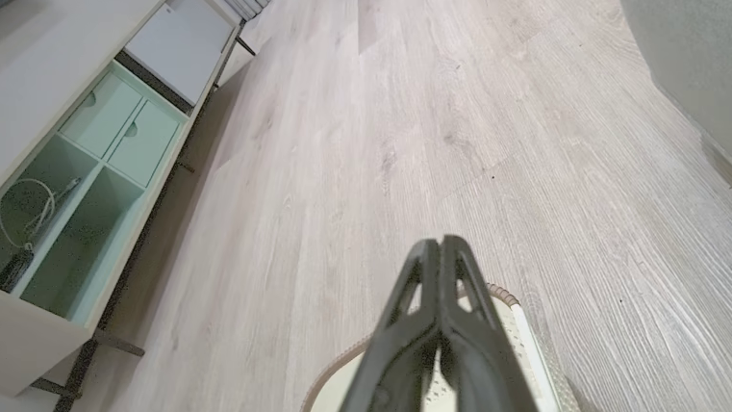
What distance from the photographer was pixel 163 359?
133.1cm

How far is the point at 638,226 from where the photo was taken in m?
0.573

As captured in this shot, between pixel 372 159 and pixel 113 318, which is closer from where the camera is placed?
pixel 372 159

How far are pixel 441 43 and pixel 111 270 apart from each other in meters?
1.111

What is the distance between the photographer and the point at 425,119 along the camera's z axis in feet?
3.626

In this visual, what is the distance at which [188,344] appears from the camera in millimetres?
1285

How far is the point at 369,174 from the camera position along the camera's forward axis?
1133 mm

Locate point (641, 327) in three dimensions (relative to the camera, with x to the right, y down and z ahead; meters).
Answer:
(0.306, 0.137, 0.506)

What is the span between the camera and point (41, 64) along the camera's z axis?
212.1 centimetres

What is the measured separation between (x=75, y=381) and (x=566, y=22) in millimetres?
1778

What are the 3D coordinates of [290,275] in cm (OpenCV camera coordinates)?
(-16.2, 15.6, 111.9)

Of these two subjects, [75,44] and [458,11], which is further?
[75,44]

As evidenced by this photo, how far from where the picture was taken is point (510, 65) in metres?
0.989

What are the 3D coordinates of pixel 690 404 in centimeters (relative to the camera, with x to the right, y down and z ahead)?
(31.2, 19.4, 43.4)

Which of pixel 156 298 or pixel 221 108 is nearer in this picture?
pixel 156 298

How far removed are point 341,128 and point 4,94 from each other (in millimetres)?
1368

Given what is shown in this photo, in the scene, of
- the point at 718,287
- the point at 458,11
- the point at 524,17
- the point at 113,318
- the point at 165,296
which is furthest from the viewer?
the point at 113,318

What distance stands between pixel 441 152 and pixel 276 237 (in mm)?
522

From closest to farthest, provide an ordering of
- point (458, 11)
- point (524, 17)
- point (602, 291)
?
point (602, 291), point (524, 17), point (458, 11)

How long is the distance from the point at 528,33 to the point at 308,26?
1707mm

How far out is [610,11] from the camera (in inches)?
33.65

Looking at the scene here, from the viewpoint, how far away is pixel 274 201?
4.695ft

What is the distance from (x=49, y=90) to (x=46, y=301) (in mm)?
918
